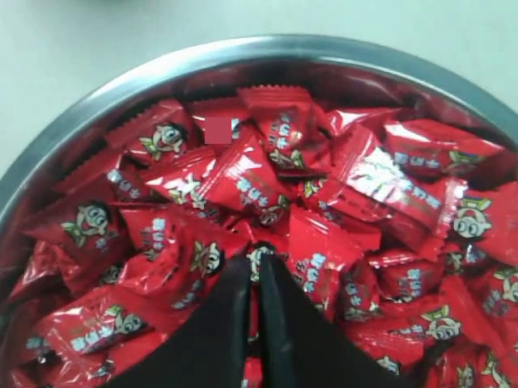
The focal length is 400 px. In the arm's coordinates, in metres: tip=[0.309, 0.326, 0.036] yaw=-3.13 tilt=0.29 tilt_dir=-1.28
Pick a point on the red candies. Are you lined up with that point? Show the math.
Red candies: pixel (243, 182)
Going straight down, the gripper lands at: (260, 260)
Gap right in the image ≈ -0.008 m
Gap up in the image ≈ 0.028 m
Image right, in the arm's axes = (cos(yaw), sin(yaw)) = (cos(-3.13), sin(-3.13)) = (-1.000, -0.012)
Image up, in the arm's axes = (-sin(yaw), cos(yaw)) = (0.012, -1.000)
Move = gap right · image right + gap up · image up = -0.008 · (-1.000, -0.012) + 0.028 · (0.012, -1.000) = (0.008, -0.028) m
Target = tip + move = (0.309, 0.326) + (0.008, -0.028) = (0.317, 0.298) m
Length of the move = √(0.008² + (-0.028)²) = 0.029 m
Lined up (within 0.02 m)? 0.029 ≥ 0.02, so no
